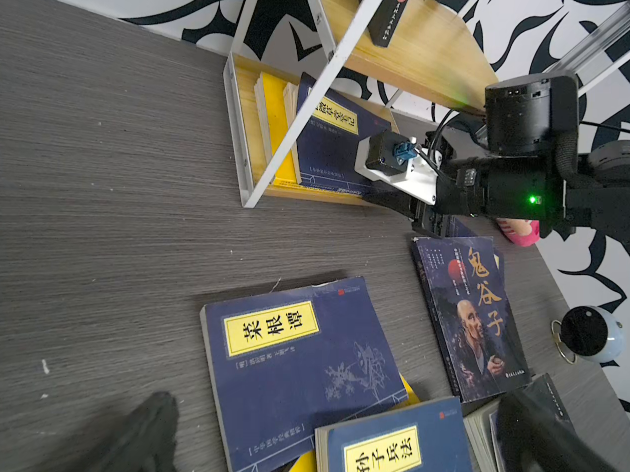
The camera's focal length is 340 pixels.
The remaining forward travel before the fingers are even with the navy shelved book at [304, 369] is 16.1 centimeters.
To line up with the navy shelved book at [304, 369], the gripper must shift left.
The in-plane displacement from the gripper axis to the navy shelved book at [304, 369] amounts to 2.6 centimeters to the left and 17.0 centimeters down.
